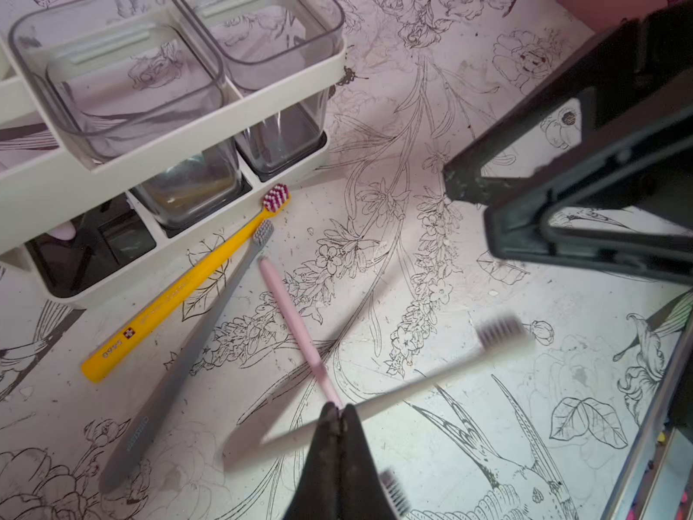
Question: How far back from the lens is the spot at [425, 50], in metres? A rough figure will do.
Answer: 0.34 m.

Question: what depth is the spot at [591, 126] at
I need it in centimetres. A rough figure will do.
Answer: 12 cm.

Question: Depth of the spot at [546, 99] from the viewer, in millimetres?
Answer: 115 mm.

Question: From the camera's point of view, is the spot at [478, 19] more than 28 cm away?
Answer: Yes.

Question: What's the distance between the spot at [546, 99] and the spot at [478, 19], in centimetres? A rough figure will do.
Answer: 35 cm.

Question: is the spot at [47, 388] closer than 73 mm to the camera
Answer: No.

